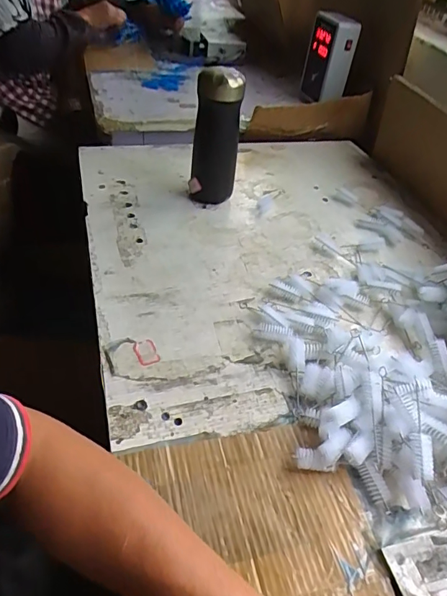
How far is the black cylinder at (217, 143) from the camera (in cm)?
74.6
